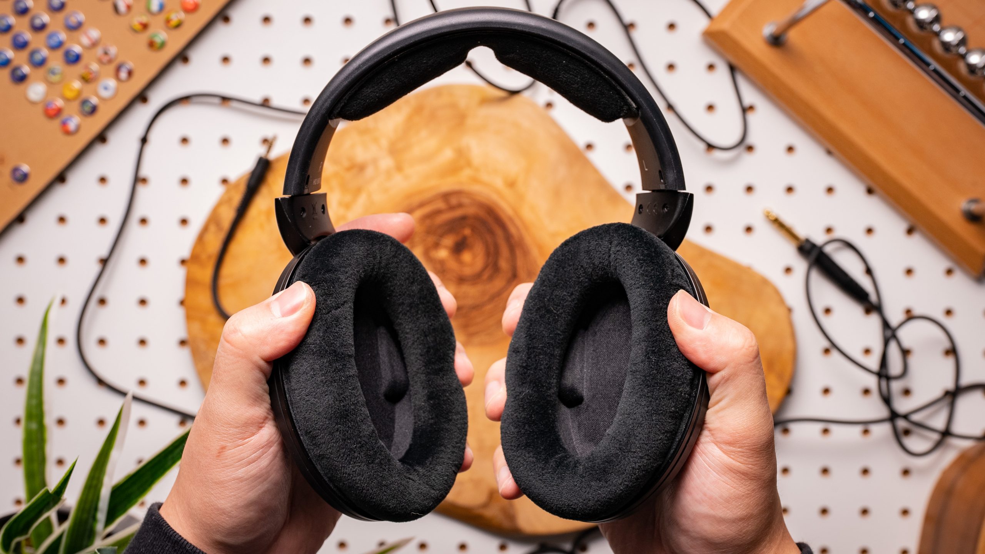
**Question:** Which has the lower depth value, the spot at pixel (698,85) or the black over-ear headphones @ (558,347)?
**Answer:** black over-ear headphones @ (558,347)

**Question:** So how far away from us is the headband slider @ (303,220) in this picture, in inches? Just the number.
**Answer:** 10.1

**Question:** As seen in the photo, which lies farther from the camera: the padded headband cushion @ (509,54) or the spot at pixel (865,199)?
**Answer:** spot at pixel (865,199)

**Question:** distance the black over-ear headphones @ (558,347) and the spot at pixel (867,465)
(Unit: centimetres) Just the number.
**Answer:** 24.1

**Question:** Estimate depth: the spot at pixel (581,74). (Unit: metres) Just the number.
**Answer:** 0.252

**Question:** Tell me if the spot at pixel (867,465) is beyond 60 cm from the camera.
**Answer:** nope

